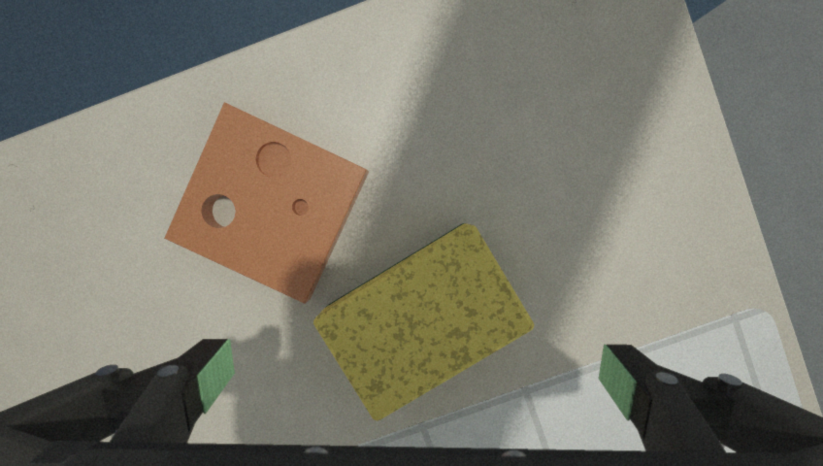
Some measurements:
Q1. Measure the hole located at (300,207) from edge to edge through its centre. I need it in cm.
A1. 0.8

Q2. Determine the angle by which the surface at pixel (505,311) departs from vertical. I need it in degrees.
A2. 90

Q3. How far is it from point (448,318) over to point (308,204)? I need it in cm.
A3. 8.7

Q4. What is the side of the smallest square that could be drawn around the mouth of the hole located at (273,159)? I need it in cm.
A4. 1.7

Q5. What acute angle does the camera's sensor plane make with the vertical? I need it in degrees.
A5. 87

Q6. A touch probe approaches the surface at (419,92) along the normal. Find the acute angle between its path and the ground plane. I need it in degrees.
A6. 90

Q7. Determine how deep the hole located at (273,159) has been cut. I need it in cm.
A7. 0.3

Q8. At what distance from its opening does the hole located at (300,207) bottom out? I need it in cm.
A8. 0.5

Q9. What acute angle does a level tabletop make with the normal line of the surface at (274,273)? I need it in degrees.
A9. 90

